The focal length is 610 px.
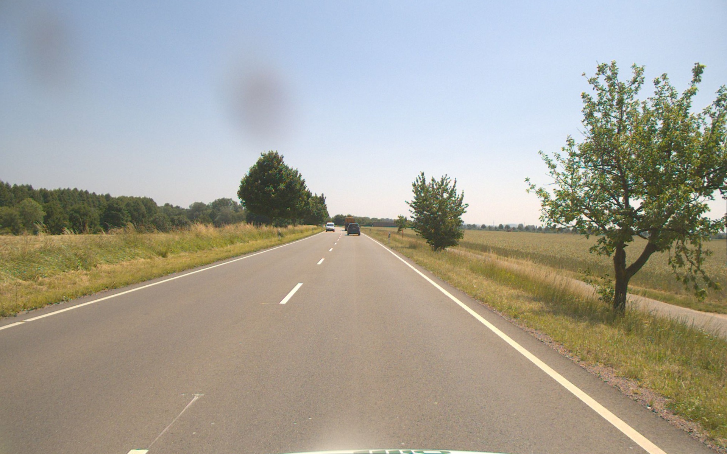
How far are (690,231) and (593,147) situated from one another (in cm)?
259

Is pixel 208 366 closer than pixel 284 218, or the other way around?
pixel 208 366

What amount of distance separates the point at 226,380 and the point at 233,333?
2.67m

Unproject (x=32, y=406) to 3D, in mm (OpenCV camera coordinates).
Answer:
(-2831, 1464, 5133)

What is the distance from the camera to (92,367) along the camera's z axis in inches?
257

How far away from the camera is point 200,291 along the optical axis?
14.0 meters

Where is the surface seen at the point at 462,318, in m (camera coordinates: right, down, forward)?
(1.55, 1.52, 10.22)

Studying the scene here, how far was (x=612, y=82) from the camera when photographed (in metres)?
13.8

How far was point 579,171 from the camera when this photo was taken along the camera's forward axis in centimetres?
1568

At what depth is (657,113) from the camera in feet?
43.8

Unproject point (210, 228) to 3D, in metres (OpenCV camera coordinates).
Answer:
(-9.08, 0.28, 34.96)

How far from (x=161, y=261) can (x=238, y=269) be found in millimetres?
3484

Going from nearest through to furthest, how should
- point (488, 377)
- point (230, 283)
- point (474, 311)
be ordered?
1. point (488, 377)
2. point (474, 311)
3. point (230, 283)

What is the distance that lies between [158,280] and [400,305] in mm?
7813

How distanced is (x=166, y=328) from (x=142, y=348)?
1436 millimetres

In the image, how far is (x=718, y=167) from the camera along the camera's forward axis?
517 inches

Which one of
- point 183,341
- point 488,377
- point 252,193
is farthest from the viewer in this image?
point 252,193

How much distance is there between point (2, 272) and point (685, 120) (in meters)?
15.2

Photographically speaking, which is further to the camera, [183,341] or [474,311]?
[474,311]

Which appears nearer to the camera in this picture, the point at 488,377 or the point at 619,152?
the point at 488,377

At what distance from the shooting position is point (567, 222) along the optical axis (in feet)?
48.1

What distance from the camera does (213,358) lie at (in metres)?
7.08

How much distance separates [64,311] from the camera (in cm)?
1052
